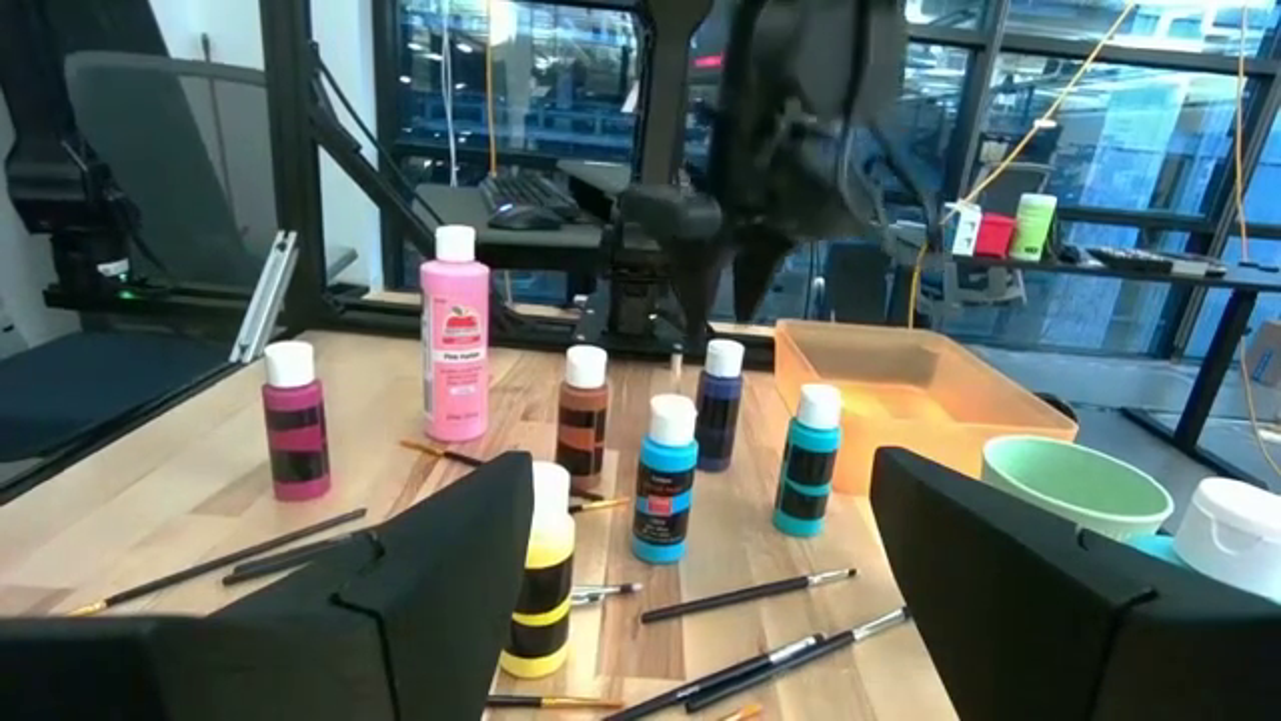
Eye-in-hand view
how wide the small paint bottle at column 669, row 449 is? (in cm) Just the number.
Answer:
3.1
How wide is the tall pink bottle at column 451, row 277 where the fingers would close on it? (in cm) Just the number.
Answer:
4.6
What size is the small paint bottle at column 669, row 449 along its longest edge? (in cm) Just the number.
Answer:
10.3
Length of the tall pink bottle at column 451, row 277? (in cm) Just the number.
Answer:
16.4
